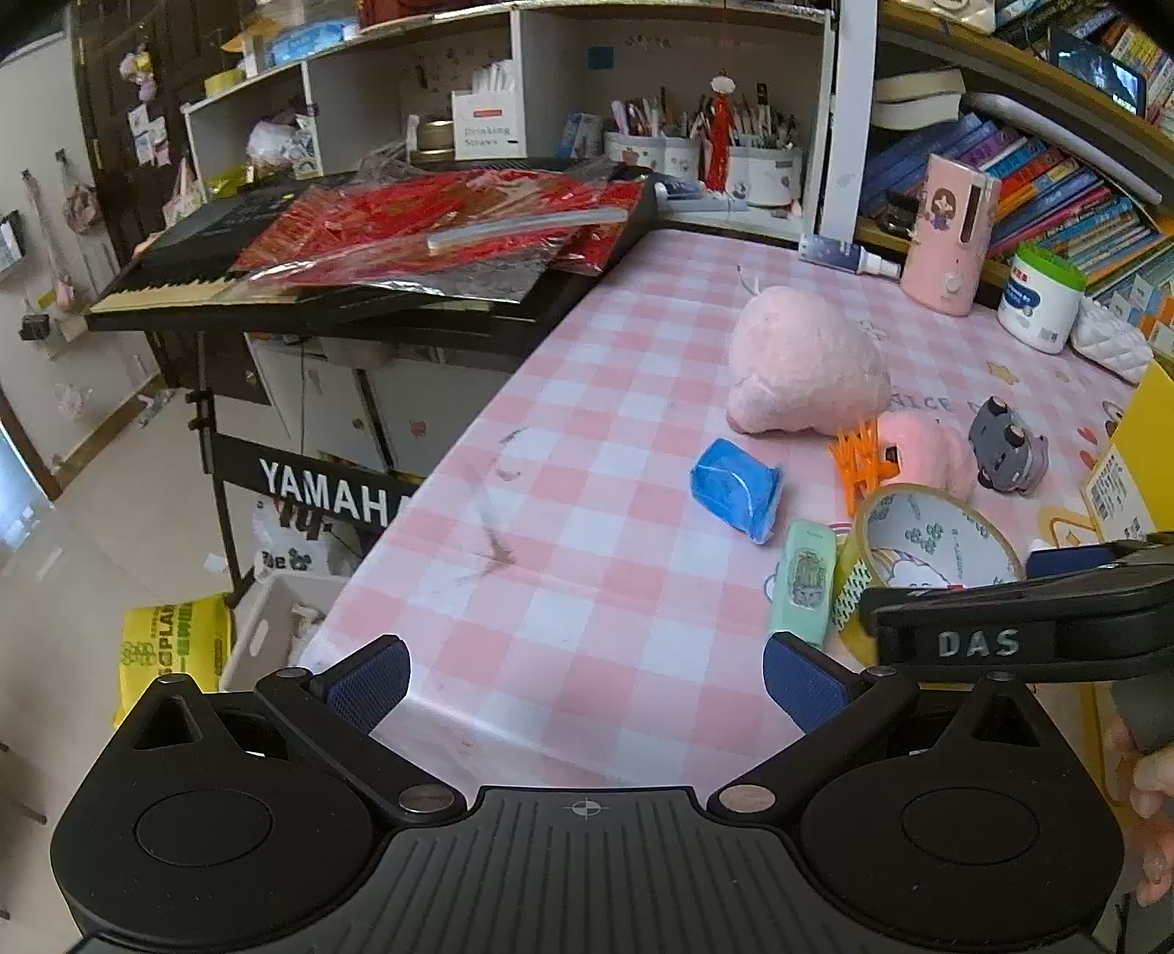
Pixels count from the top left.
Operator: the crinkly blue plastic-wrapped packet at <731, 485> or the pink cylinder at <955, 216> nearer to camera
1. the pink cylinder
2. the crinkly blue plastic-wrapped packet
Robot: 2
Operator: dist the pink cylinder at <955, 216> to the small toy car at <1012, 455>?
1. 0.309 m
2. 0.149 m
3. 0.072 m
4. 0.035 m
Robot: 1
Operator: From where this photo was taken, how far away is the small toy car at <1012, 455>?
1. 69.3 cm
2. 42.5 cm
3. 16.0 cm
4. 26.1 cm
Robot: 4
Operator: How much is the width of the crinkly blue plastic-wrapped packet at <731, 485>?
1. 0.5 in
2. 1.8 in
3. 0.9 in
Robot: 2
